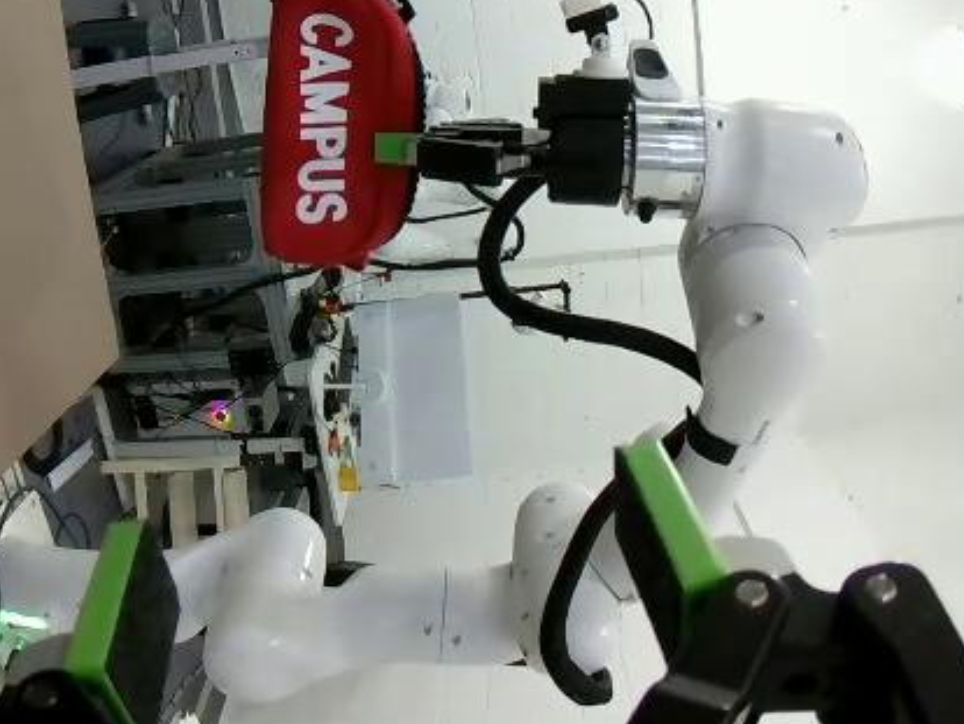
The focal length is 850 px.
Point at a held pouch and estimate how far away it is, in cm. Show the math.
Pixel: (336, 117)
Edges: (263, 116), (419, 122)
Size in the image = sqrt((419 - 263)^2 + (122 - 116)^2) = 156 px
Physical size ≈ 10.9 cm
Distance from the camera = focal length * physical size / size in the image = 850 * 10.9 / 156 = 59.4 cm
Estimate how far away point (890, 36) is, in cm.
370.5
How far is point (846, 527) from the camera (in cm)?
344.9
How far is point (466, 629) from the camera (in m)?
0.767
